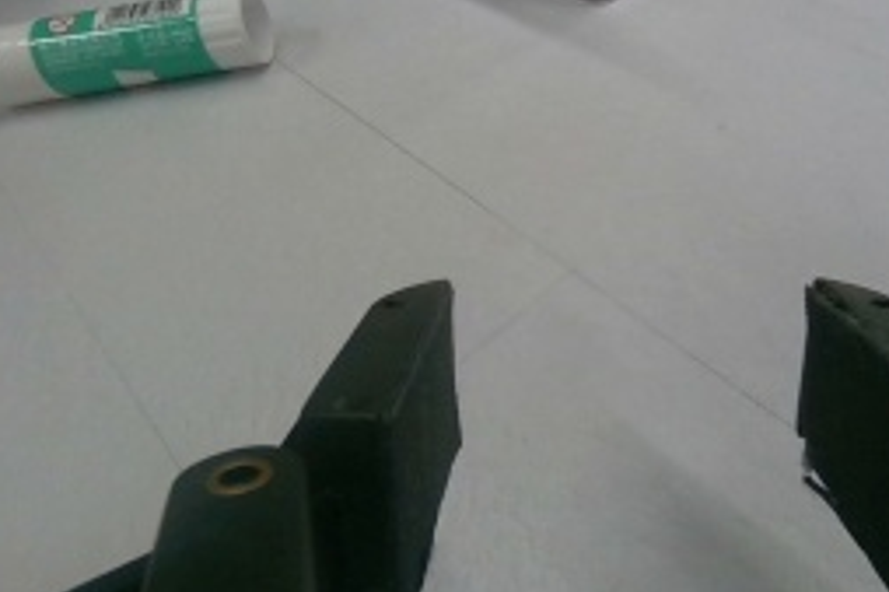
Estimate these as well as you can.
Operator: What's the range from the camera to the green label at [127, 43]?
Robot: 24.1 centimetres
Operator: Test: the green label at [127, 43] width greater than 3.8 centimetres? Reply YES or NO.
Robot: NO
